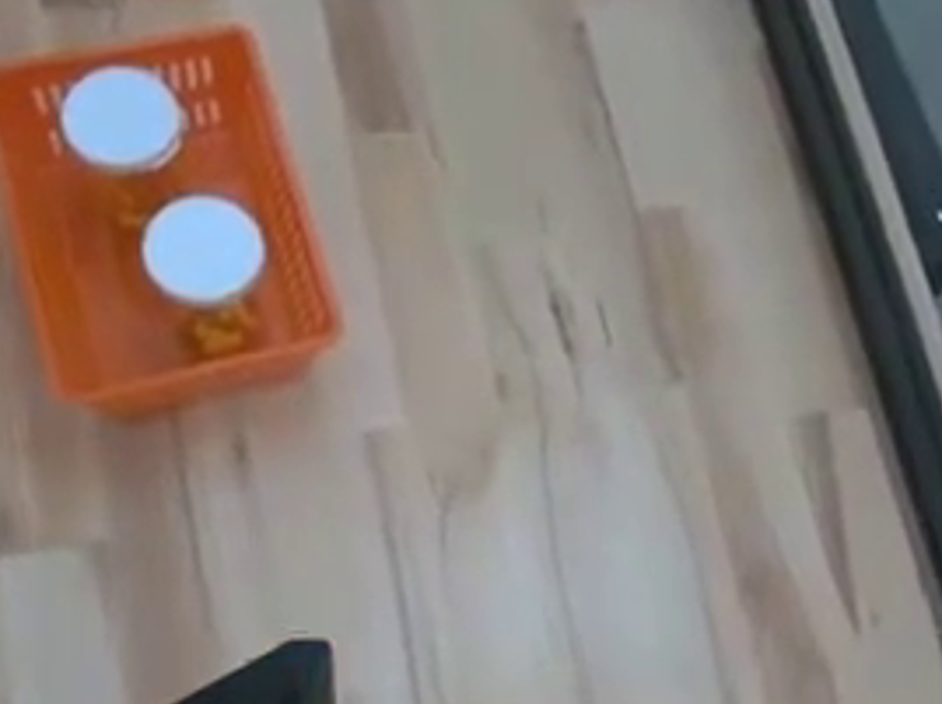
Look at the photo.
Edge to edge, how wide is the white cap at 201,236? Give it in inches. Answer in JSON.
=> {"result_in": 1.8}
